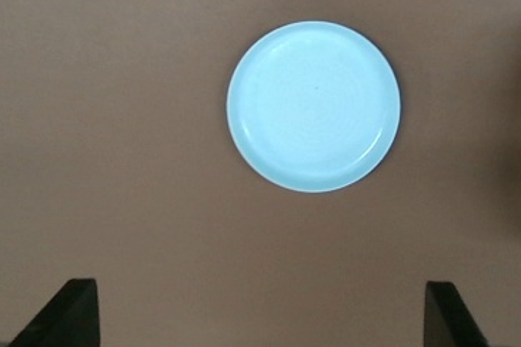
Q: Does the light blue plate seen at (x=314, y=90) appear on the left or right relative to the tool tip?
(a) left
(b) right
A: b
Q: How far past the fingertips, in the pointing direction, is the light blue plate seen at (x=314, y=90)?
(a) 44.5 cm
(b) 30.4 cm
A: a
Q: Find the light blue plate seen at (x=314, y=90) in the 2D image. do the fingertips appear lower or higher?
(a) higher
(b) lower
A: b
